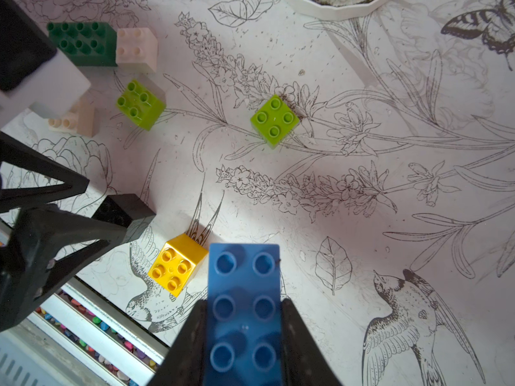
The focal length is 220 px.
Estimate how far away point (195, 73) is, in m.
0.220
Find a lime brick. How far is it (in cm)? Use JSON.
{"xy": [275, 119], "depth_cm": 19.1}
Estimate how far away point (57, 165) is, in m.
0.177
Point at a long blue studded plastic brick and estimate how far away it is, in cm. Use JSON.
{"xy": [243, 336], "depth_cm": 8.5}
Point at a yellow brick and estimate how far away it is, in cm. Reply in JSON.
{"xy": [178, 261], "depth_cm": 18.1}
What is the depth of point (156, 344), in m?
0.224
